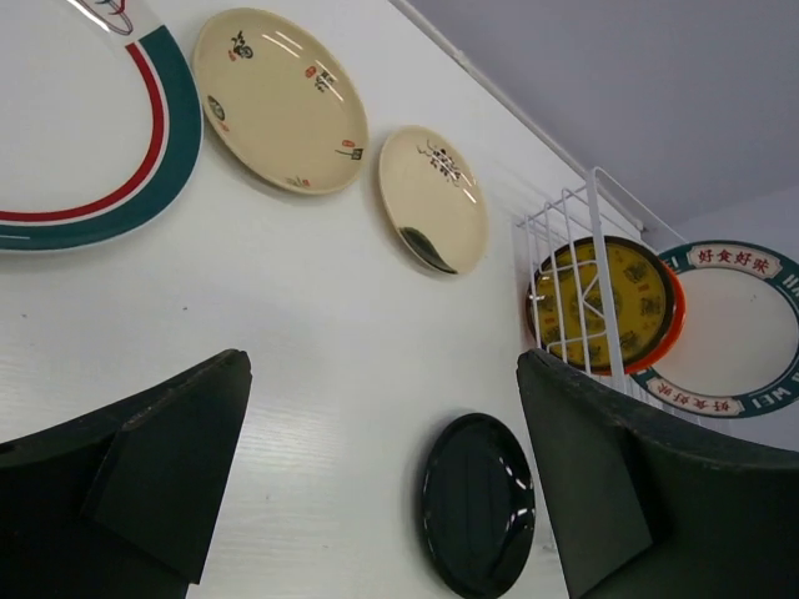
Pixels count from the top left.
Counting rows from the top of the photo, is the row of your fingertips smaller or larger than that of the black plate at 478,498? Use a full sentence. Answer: The row number is smaller for the fingertips.
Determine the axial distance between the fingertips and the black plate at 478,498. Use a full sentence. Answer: The approach-axis offset between the TCP and the black plate at 478,498 is 5 centimetres.
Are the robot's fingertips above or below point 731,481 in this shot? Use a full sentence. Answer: In the shot, the robot's fingertips are above point 731,481.
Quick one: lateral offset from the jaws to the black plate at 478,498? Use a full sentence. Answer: Measured left/right from the fingertips, the black plate at 478,498 sits 7 centimetres right.
